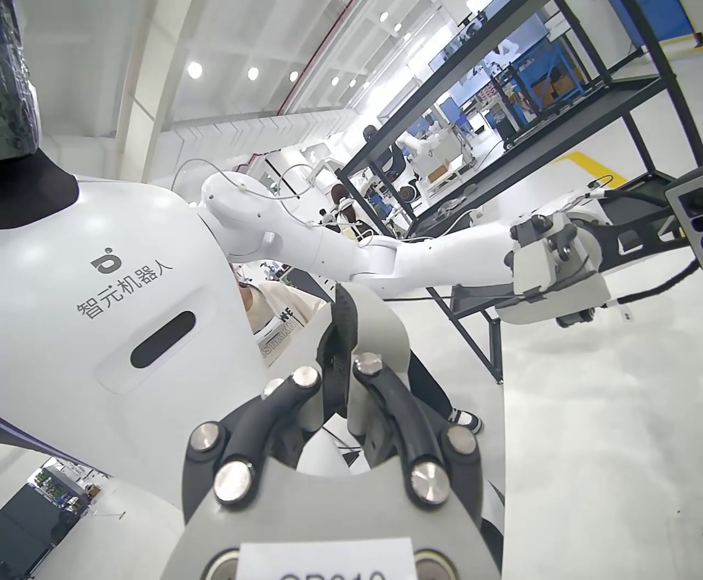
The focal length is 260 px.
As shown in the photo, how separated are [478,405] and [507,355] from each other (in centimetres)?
71.5

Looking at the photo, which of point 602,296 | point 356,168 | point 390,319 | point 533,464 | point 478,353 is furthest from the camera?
point 478,353

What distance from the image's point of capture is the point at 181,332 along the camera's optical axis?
261 mm

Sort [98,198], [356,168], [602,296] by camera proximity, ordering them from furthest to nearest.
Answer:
[356,168] > [98,198] > [602,296]

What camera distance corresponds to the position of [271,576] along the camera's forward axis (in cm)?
4.4

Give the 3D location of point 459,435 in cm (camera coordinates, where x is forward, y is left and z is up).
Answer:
(6.4, -2.8, -3.7)

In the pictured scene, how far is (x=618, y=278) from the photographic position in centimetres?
38.9

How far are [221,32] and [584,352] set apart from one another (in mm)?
3482

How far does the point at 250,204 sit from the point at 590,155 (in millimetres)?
2355

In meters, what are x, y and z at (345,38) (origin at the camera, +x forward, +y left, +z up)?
(3.263, 0.000, 3.179)

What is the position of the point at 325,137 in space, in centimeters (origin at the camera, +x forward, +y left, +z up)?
(478.2, 36.7, 267.4)

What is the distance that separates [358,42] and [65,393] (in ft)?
15.953

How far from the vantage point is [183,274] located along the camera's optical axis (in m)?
0.261

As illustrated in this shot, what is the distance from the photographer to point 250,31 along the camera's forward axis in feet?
8.294

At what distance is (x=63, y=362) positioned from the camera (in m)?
0.188

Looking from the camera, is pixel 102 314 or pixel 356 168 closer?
pixel 102 314

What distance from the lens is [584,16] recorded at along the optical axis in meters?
1.884

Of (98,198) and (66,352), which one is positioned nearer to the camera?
(66,352)

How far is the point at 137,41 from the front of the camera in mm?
2006

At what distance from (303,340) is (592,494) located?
350mm

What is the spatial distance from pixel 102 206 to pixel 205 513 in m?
0.295

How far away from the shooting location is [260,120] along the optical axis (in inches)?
153.79

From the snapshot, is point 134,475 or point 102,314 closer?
point 102,314
